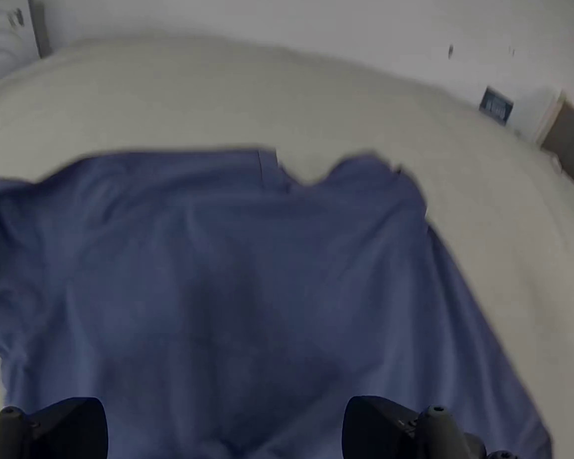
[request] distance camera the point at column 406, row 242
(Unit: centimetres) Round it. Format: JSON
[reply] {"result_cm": 24}
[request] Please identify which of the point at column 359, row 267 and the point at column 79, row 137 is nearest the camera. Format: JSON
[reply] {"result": "point at column 359, row 267"}
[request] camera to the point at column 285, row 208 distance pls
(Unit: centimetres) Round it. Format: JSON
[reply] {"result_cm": 23}
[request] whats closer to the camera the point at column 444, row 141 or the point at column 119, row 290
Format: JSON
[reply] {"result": "point at column 119, row 290"}
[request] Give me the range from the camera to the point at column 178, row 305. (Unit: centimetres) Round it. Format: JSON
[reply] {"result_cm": 16}
